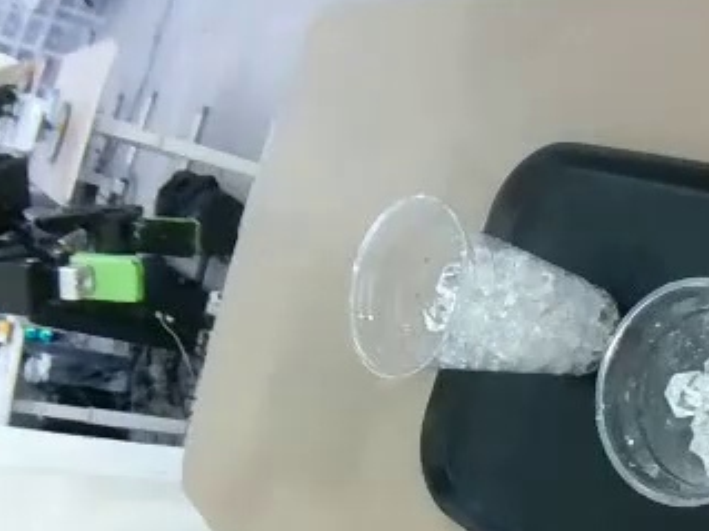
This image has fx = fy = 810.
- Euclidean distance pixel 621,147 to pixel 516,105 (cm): 11
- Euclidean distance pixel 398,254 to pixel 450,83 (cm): 28
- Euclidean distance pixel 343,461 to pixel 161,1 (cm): 457
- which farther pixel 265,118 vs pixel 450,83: pixel 265,118
